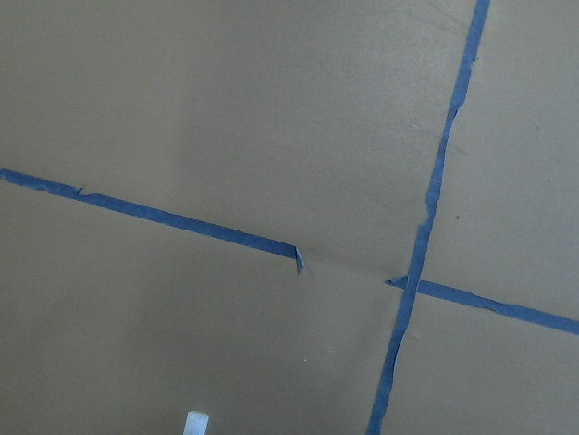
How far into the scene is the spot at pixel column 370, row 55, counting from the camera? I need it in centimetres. approximately 33.7 centimetres
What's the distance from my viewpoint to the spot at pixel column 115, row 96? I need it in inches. approximately 13.5 inches
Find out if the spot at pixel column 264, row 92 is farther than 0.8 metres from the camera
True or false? false
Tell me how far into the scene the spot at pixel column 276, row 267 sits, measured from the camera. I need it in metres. approximately 0.329 metres
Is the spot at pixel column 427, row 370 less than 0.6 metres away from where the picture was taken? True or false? true
